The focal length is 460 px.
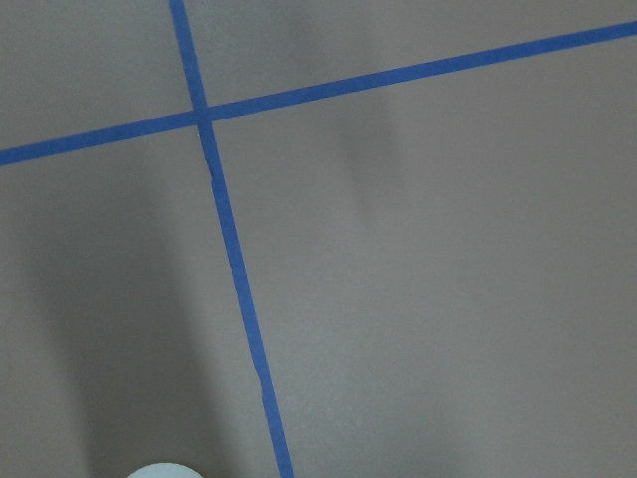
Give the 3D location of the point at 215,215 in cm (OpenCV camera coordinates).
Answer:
(-7.4, -1.6, 32.9)

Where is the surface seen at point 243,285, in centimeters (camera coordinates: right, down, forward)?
(-5.6, 3.5, 33.4)

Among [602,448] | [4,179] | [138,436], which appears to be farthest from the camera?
[602,448]

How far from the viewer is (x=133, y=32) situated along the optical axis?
1.031 ft

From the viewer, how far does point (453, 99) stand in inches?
13.24

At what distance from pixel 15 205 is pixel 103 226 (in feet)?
0.20

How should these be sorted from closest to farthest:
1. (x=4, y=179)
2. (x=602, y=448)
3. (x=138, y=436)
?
1. (x=4, y=179)
2. (x=138, y=436)
3. (x=602, y=448)

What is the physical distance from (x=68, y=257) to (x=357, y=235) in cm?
20.6

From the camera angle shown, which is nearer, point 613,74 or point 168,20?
point 168,20

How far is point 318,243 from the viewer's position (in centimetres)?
33.7

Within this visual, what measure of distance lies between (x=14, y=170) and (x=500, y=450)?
0.41m

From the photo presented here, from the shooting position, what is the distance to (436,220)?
34.3cm

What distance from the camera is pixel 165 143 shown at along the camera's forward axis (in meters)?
0.32

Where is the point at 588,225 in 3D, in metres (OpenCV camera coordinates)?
(0.206, -0.009, 0.352)

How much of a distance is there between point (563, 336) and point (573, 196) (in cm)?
10.8

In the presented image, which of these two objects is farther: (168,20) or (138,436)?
(138,436)

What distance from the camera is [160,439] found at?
33.7cm

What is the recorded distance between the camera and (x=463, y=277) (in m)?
0.35

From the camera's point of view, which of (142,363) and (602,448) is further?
(602,448)

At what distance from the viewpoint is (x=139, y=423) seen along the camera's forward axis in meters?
0.34

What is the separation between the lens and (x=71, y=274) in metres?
0.32

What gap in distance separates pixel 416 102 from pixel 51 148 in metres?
0.26

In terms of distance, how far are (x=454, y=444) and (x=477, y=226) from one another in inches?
6.69
